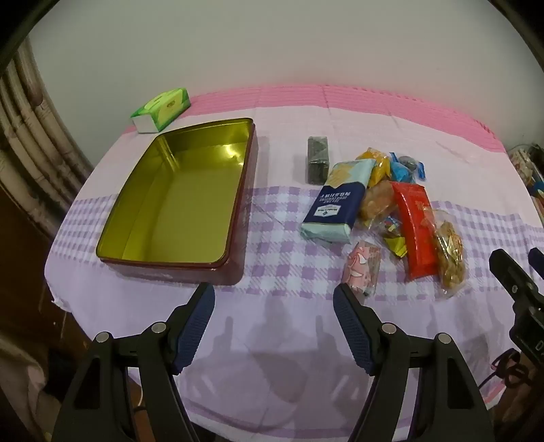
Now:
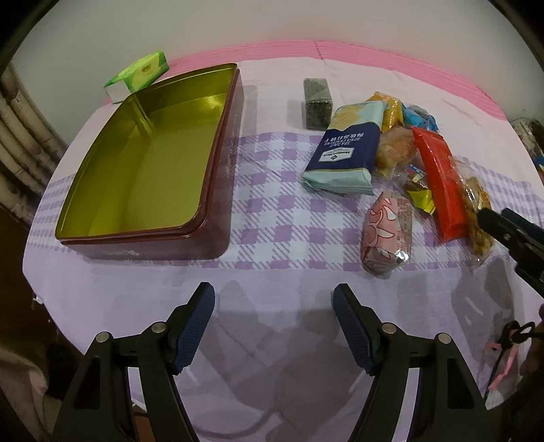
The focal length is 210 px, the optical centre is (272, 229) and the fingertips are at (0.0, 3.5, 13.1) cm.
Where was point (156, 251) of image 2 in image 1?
[187, 277]
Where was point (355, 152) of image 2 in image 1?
[340, 210]
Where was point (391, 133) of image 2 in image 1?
[377, 188]
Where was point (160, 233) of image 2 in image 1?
[194, 265]
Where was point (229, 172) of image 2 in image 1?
[245, 219]
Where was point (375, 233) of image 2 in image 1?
[349, 273]
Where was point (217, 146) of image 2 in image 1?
[238, 198]
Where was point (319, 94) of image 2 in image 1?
[319, 155]
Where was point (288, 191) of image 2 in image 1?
[289, 238]
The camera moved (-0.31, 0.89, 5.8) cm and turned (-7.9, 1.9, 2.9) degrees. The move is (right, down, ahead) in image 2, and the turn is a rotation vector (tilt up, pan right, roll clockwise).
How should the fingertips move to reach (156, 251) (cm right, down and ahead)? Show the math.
In image 1: (187, 277)
Lens distortion: too large to triangulate
Depth by eye: about 13.7 cm
Right of the camera: about -8.6 cm
Down from the camera: about 1.6 cm
From the fingertips = (right, down, depth) - fingertips = (-8.6, 1.6, 13.7) - (0.0, 3.5, 13.1) = (-8.6, -1.9, 0.6) cm
Would the fingertips close on that exact spot? no
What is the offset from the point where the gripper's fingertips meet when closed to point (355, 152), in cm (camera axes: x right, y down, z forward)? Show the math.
In image 1: (340, 210)
Lens distortion: too large to triangulate
Depth by eye: about 15.1 cm
Right of the camera: about 6.6 cm
Down from the camera: about -6.2 cm
From the fingertips = (right, down, depth) - fingertips = (6.6, -6.2, 15.1) - (0.0, 3.5, 13.1) = (6.6, -9.7, 2.0) cm
Would the fingertips close on that exact spot? no
